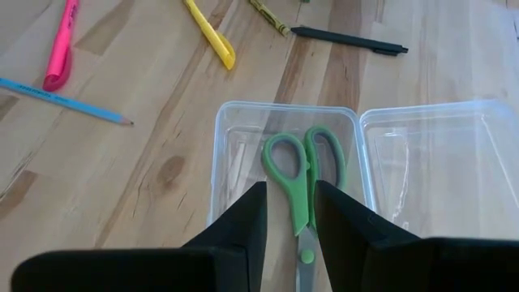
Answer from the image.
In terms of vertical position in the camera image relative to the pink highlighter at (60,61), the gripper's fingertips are further down.
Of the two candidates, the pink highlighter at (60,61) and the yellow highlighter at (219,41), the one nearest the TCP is the yellow highlighter.
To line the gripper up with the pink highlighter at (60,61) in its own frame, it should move 20.7 centimetres to the left and 4.6 centimetres up.
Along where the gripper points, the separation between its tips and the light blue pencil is 14.4 centimetres.
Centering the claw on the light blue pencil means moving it 17.8 centimetres to the left and 0.6 centimetres up.
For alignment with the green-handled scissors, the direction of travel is right.
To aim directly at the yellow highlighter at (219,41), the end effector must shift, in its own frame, up.
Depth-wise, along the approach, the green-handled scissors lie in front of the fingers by 10.8 centimetres.
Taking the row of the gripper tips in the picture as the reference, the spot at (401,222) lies below it.
